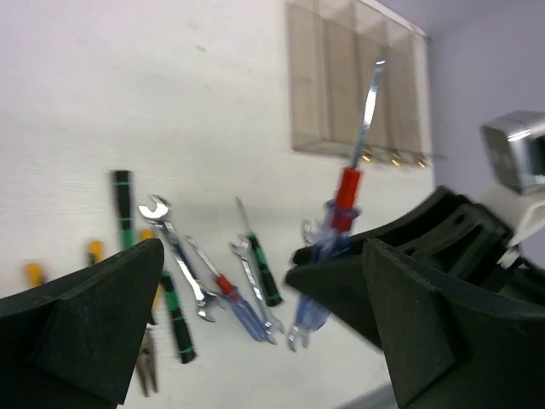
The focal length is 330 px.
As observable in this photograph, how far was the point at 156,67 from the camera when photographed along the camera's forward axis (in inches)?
13.88

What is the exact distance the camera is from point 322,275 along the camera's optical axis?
8.12 inches

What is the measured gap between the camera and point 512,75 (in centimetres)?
65.0

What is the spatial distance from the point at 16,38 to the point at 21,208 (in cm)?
14.5

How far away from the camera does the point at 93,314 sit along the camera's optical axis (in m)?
0.094

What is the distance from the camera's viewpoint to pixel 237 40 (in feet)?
1.372

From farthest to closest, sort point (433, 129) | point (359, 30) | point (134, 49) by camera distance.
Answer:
point (433, 129), point (359, 30), point (134, 49)

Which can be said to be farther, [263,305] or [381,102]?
[381,102]

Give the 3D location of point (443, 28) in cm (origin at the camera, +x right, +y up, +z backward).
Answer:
(38.1, 40.8, -74.3)

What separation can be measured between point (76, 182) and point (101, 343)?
250mm

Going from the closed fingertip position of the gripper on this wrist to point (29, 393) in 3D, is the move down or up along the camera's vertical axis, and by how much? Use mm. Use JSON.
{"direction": "down", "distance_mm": 24}

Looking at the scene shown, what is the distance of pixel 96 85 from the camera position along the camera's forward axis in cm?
31.6

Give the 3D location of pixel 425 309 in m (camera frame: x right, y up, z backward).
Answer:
(0.040, -0.027, -0.088)

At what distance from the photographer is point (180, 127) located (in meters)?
0.364

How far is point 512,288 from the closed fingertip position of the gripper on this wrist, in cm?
12.9

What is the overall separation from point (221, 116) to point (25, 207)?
218 mm

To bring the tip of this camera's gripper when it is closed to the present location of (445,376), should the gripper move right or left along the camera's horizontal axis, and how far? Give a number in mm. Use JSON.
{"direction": "right", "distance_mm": 47}

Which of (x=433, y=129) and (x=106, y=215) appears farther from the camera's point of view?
(x=433, y=129)

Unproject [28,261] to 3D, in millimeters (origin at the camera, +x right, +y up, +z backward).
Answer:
(-207, -44, -277)

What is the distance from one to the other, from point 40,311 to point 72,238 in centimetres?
25.8

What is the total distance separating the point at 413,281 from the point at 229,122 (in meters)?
0.344

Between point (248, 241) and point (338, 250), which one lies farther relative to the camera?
point (248, 241)

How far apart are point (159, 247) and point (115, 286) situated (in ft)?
0.141

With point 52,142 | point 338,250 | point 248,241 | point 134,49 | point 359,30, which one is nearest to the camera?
point 338,250

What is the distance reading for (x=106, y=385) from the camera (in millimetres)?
101

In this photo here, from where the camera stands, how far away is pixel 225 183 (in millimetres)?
393

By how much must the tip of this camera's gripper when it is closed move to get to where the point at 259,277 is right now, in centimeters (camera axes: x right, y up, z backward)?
(-1.3, -6.8, -26.3)
